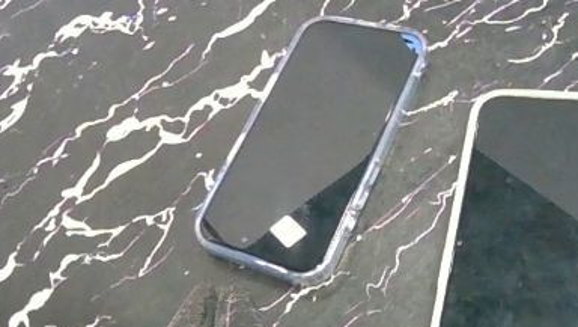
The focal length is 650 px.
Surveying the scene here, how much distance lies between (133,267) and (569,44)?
9.75 inches

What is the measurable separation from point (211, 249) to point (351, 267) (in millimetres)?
69

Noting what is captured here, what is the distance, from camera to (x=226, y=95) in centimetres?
37.9

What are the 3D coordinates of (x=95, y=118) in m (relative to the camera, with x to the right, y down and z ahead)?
(-0.119, -0.027, 0.399)

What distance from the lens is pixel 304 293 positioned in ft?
1.00

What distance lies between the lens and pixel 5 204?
383mm

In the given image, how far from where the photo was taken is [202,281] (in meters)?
0.32

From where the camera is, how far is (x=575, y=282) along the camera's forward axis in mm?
264

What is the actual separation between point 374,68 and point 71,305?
0.20 metres

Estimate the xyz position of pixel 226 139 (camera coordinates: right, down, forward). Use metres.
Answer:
(-0.035, -0.013, 0.363)

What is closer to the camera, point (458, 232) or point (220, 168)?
point (458, 232)

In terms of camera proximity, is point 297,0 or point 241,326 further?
point 297,0

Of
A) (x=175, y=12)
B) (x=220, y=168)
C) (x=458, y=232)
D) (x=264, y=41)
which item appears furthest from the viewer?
(x=175, y=12)

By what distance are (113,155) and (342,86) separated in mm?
139

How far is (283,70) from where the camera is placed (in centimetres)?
36.5

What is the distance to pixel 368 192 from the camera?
0.32 meters

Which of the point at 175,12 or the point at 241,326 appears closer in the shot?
the point at 241,326

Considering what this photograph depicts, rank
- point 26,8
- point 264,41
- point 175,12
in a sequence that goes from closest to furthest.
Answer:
point 264,41, point 175,12, point 26,8

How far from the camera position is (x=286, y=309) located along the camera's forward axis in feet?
0.99

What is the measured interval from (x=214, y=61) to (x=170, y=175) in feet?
0.26

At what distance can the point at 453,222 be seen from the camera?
291mm

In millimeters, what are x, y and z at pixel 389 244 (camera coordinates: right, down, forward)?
(46, 38, 305)

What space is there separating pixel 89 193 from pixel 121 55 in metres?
0.10
